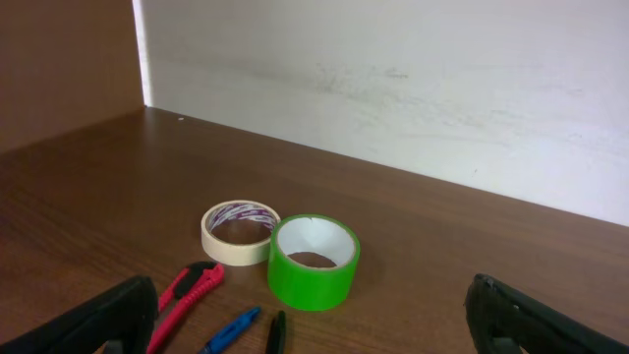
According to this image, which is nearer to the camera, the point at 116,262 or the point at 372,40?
the point at 116,262

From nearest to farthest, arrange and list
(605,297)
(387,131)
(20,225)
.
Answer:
1. (20,225)
2. (605,297)
3. (387,131)

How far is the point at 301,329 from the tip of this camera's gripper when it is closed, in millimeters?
211

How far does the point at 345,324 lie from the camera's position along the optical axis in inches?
11.47

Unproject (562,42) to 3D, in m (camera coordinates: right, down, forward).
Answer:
(0.370, -0.202, 0.472)

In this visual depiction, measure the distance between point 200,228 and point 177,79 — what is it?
0.438 m

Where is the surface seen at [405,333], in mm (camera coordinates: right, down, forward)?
(83, 144, 292)

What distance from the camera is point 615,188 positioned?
1.757ft

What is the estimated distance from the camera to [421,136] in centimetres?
59.1

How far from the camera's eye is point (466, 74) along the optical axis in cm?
52.6

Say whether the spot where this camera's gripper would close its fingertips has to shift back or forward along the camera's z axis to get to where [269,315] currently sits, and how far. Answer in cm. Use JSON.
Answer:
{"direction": "forward", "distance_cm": 19.4}

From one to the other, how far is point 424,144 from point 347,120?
15.1 cm

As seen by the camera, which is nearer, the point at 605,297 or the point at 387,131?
the point at 605,297

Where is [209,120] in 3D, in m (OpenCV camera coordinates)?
(-0.234, -0.127, 0.707)

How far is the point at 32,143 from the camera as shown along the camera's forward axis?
50.3 centimetres

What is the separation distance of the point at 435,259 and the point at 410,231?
0.056m

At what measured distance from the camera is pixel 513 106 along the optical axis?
52.6 cm

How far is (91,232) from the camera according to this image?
349 millimetres

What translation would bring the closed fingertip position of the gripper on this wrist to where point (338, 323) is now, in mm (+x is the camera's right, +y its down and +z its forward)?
(22, 100, 197)

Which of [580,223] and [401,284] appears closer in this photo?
[401,284]

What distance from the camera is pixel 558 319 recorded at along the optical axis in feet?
0.215

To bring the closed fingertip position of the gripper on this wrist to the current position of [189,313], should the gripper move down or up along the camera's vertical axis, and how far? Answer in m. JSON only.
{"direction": "down", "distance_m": 0.085}

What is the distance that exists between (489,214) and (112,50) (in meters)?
0.747

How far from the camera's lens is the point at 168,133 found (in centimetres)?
61.8

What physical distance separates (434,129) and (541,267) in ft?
0.905

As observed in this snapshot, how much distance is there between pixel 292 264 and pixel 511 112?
46.6 centimetres

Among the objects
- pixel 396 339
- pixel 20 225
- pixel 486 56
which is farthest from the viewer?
pixel 486 56
